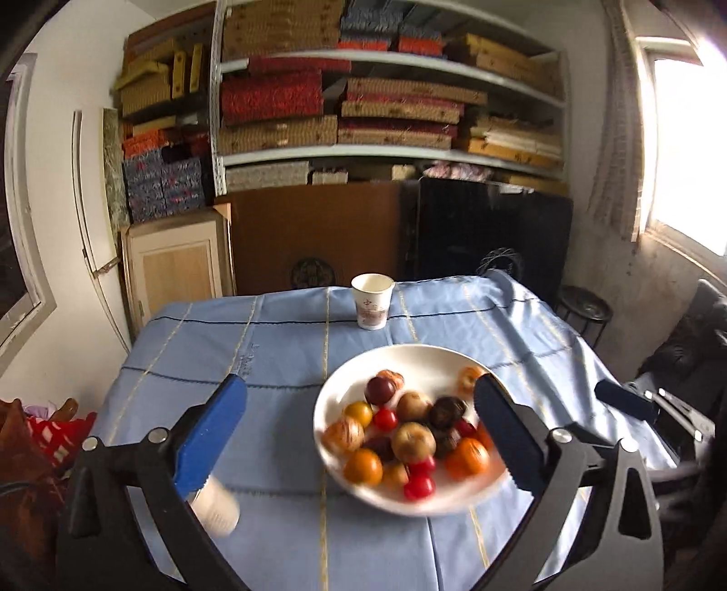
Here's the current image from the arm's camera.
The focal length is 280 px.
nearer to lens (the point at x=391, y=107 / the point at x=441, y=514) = The point at x=441, y=514
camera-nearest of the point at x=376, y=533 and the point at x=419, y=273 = The point at x=376, y=533
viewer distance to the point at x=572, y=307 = 109.4 cm
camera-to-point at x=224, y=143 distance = 100.2 cm
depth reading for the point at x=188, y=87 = 87.2 cm
